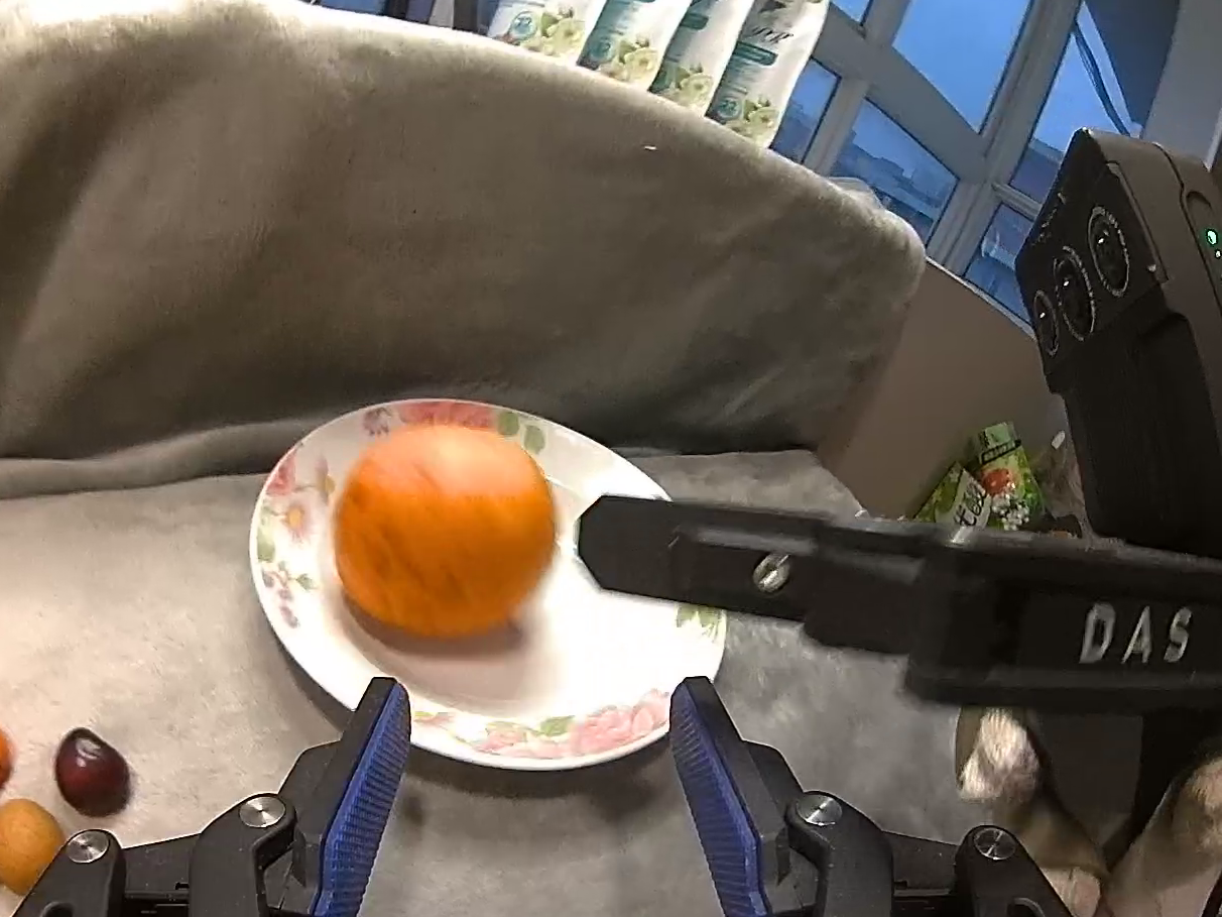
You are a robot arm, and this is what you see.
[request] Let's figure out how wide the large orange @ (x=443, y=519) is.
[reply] Best guess: 0.067 m.
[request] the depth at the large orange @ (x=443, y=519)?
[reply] The large orange @ (x=443, y=519) sits about 0.169 m away.
